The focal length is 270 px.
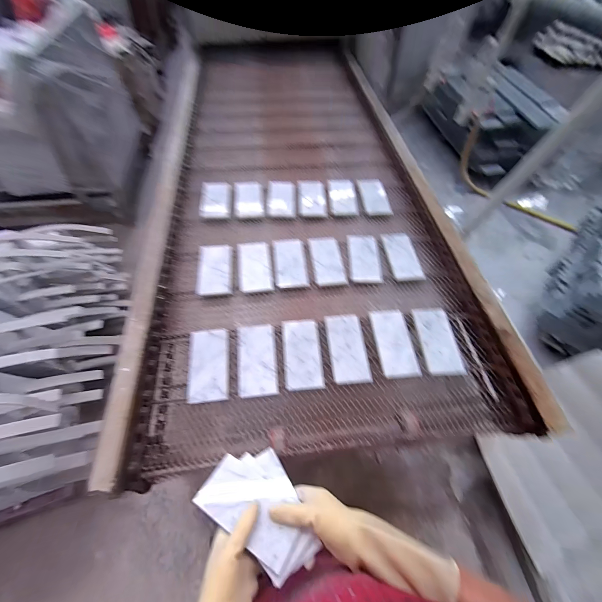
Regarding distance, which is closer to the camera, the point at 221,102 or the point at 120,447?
the point at 120,447

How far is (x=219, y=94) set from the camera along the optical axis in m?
1.298

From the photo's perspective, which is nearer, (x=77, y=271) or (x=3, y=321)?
(x=3, y=321)

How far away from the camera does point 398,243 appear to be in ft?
2.563

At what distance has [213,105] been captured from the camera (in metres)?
1.238

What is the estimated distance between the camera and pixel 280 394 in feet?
1.834

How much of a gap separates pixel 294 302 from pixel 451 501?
1144 mm

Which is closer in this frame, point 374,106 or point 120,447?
point 120,447

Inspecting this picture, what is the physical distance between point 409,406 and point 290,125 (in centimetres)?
118.3

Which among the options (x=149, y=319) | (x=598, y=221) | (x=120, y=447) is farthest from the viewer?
(x=598, y=221)

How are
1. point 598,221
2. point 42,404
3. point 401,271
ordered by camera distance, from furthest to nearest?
point 598,221, point 42,404, point 401,271

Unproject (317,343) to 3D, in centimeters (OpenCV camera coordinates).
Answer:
(3.8, 9.7, 60.8)

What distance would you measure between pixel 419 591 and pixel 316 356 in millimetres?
370

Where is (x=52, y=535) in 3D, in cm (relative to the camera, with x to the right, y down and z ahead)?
(-103.0, 97.5, 110.5)

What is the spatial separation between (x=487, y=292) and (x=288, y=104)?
1191 millimetres

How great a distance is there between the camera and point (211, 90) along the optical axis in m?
1.312

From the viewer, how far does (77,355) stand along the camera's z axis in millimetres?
1110

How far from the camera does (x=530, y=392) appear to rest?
58.6cm

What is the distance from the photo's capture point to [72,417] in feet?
3.281

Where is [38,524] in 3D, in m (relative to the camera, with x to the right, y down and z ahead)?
(-1.071, 0.913, 1.086)

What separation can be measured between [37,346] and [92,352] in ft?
0.659

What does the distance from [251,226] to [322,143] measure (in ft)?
1.844

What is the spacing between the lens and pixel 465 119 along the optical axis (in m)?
2.160
